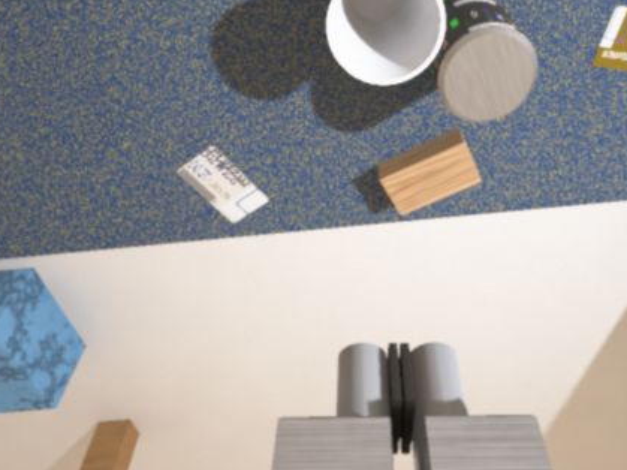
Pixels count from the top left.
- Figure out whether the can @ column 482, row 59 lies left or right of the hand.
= right
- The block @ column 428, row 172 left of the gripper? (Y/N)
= N
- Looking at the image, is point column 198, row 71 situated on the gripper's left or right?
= left
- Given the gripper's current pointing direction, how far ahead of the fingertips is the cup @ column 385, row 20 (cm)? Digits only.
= 39.2
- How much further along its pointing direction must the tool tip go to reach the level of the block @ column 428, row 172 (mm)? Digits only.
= 368
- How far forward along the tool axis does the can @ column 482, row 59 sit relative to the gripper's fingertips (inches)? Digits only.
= 11.4
